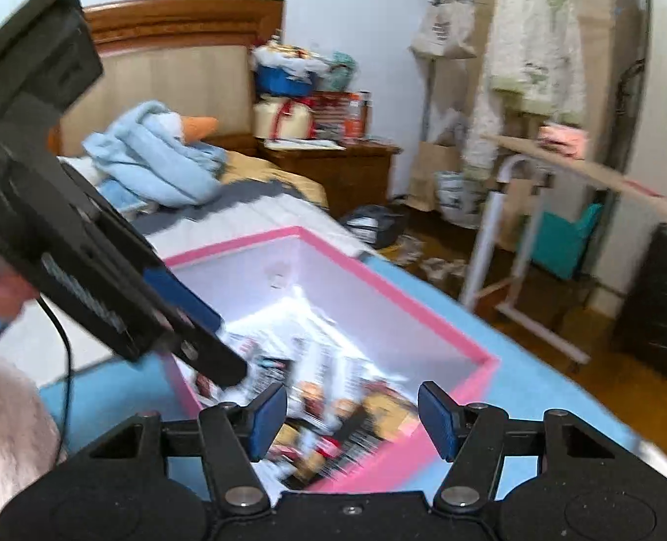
- In this picture, how far from the camera is the bed near (237, 213)? No need to be exact.
- 766 millimeters.
- Where in the image can you see a nightstand?
- (345, 174)
